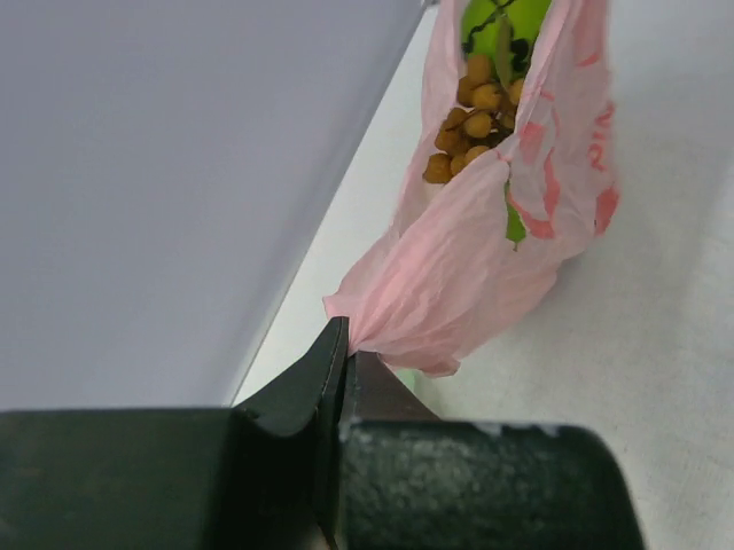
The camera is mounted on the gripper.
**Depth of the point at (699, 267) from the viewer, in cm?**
Depth: 42.4 cm.

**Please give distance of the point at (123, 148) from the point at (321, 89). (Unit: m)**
About 0.329 m apart.

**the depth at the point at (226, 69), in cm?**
I'd estimate 59.2 cm.

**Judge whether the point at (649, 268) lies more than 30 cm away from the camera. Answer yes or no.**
Yes

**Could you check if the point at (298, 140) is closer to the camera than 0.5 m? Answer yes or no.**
No

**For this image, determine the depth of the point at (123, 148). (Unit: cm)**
Maybe 52.3 cm.

